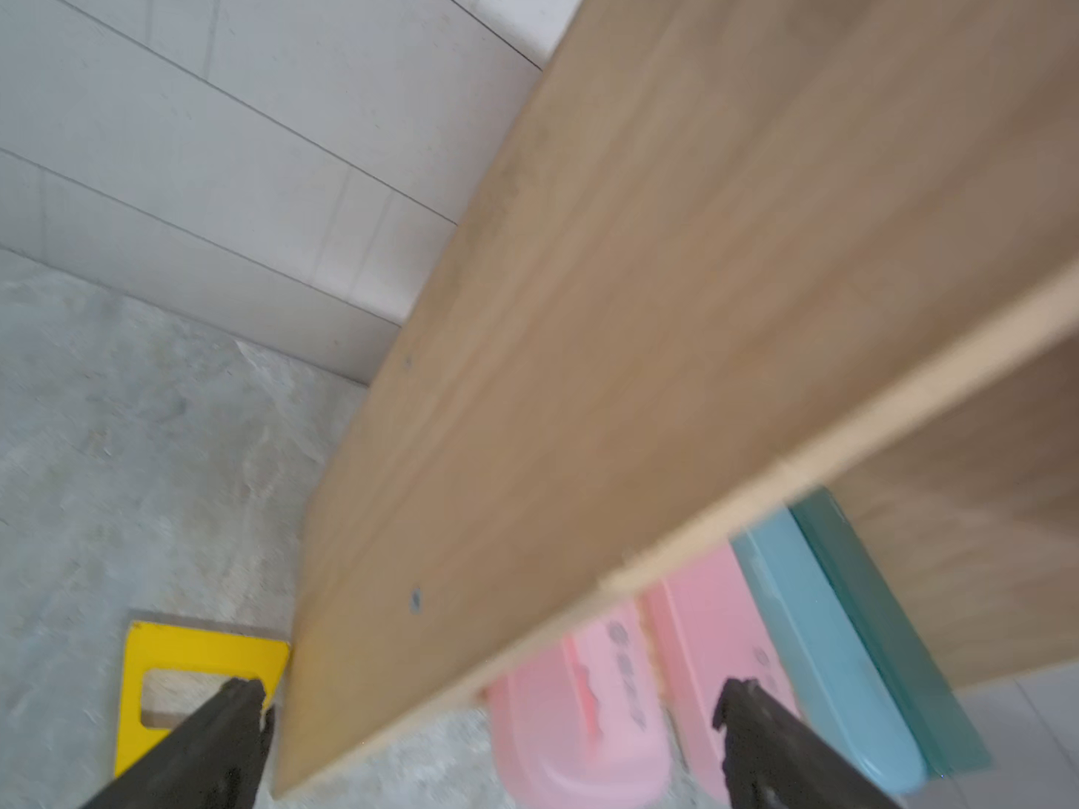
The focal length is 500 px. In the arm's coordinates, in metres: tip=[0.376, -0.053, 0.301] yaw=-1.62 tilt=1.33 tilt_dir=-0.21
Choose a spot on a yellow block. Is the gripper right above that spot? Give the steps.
Yellow block: at (161, 647)
Where the gripper would land: below the image
Offset right in the image ≈ -0.062 m
Offset up in the image ≈ 0.098 m
Image right, in the arm's axes = (cos(yaw), sin(yaw)) = (cos(-1.62), sin(-1.62)) = (-0.049, -0.999)
Image up, in the arm's axes = (-sin(yaw), cos(yaw)) = (0.999, -0.049)
Move = offset right × image right + offset up × image up = -0.062 × (-0.049, -0.999) + 0.098 × (0.999, -0.049) = (0.101, 0.057) m
Goal = tip + move = (0.376, -0.053) + (0.101, 0.057) = (0.477, 0.004) m
Distance to move = √(0.101² + 0.057²) = 0.116 m
Lined up (within 0.02 m)? 0.116 ≥ 0.02, so no
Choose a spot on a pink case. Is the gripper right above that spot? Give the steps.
Pink case: at (576, 715)
Where the gripper would land: below the image
Offset right in the image ≈ 0.077 m
Offset up in the image ≈ 0.028 m
Image right, in the arm's axes = (cos(yaw), sin(yaw)) = (cos(-1.62), sin(-1.62)) = (-0.049, -0.999)
Image up, in the arm's axes = (-sin(yaw), cos(yaw)) = (0.999, -0.049)
Move = offset right × image right + offset up × image up = 0.077 × (-0.049, -0.999) + 0.028 × (0.999, -0.049) = (0.024, -0.078) m
Goal = tip + move = (0.376, -0.053) + (0.024, -0.078) = (0.400, -0.131) m
Distance to move = √(0.024² + (-0.078)²) = 0.082 m
Lined up (within 0.02 m)? 0.082 ≥ 0.02, so no
